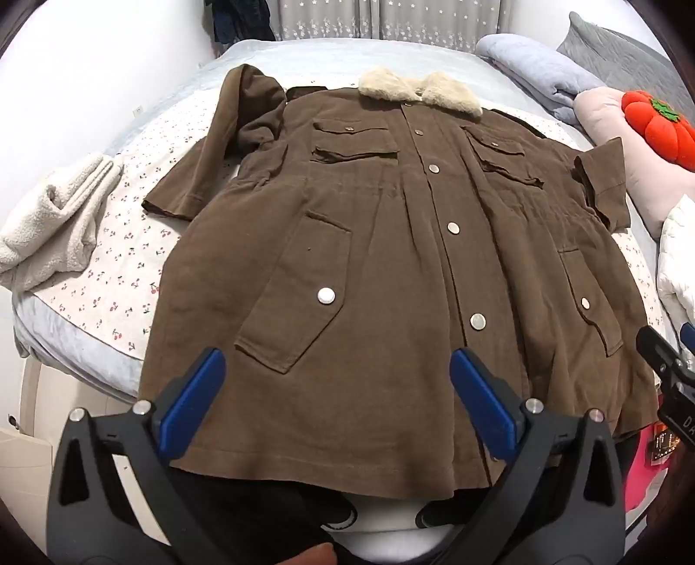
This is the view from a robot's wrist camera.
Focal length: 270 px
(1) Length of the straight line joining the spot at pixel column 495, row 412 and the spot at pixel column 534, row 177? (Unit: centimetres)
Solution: 35.9 cm
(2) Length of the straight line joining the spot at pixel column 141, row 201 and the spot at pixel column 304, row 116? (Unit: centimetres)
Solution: 27.6 cm
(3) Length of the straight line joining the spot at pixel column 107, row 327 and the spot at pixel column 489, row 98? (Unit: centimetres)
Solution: 83.4 cm
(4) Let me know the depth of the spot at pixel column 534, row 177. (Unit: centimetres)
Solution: 27.6 cm
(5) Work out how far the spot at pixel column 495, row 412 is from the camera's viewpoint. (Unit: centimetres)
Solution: 6.3 cm
